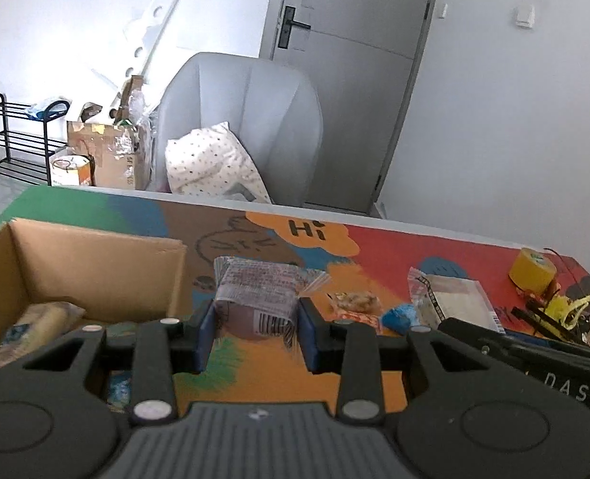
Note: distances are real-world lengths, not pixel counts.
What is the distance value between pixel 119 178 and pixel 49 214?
4.583ft

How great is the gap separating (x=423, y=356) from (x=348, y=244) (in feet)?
1.37

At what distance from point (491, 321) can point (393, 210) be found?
184.9 cm

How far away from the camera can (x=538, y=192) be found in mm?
923

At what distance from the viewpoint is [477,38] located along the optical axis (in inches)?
47.92

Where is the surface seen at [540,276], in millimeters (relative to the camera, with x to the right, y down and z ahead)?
(406, 65, 482)

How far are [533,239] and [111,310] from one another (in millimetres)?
1126

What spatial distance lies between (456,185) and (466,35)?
0.71 meters

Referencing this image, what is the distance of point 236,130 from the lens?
1.00m

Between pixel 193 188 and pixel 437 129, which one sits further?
pixel 437 129

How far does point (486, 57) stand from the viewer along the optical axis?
1170 millimetres

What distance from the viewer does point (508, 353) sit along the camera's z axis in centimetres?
12.8

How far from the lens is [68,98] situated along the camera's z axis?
5.325 feet

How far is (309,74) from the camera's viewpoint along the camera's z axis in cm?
175.3

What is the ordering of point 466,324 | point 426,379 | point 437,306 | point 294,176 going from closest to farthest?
point 426,379 < point 466,324 < point 437,306 < point 294,176

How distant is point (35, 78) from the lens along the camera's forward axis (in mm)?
1518

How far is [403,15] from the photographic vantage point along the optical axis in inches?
62.79

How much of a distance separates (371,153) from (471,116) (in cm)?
79.7

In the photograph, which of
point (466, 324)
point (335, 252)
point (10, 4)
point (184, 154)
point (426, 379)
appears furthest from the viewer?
point (10, 4)

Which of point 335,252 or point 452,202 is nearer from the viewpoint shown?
point 335,252

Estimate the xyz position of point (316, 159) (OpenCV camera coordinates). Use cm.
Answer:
(6.2, -22.1, 97.8)

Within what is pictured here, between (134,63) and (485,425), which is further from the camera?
(134,63)

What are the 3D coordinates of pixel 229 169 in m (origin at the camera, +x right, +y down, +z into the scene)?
(-0.178, -0.192, 0.952)
